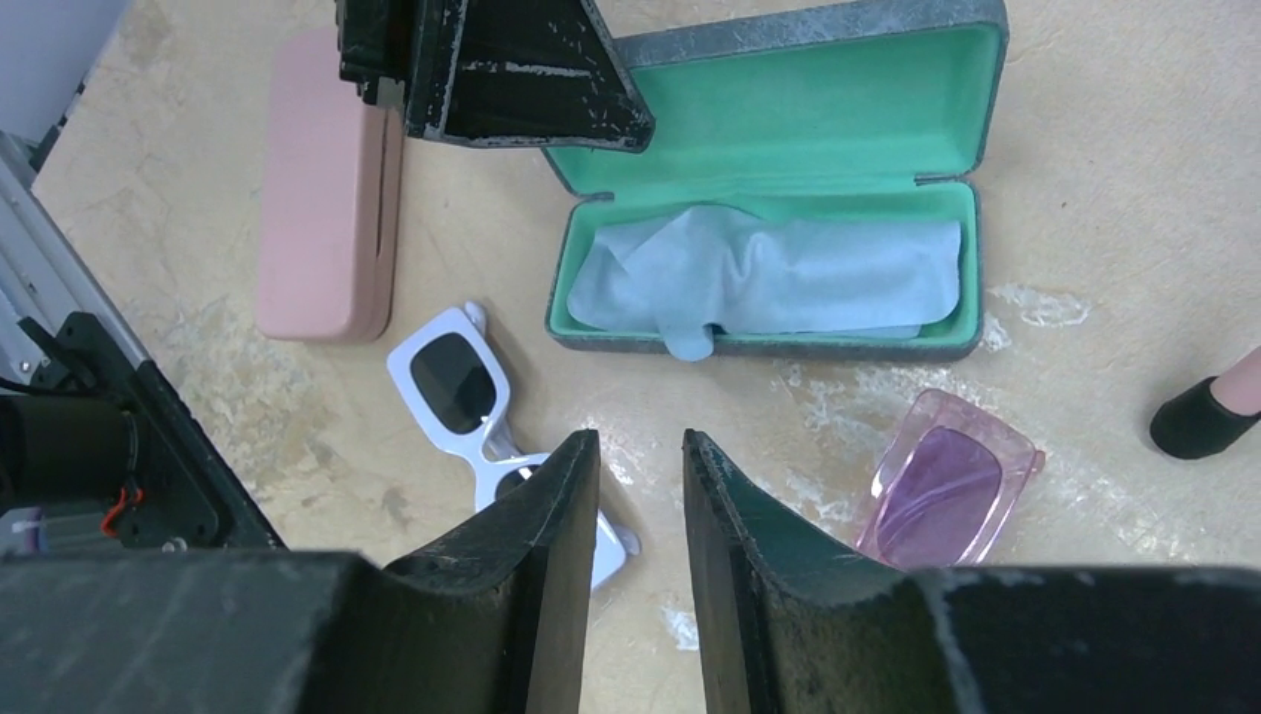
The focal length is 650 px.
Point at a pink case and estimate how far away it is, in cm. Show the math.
Position in the image: (335, 137)
Edges: (264, 181), (399, 190)
Span in the image = √((399 - 264)² + (190 - 181)²) = 135 px
Actual span ≈ 7.2 cm
Depth = focal length · actual span / span in the image = 650 · 7.2 / 135 = 34.7 cm
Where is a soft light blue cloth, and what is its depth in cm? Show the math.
Position in the image: (693, 271)
Edges: (574, 283), (959, 283)
Span in the image = 959 - 574 = 385 px
Actual span ≈ 14.2 cm
Depth = focal length · actual span / span in the image = 650 · 14.2 / 385 = 24.0 cm
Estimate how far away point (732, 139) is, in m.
0.23
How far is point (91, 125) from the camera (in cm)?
44.8
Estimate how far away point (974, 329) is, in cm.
21.3
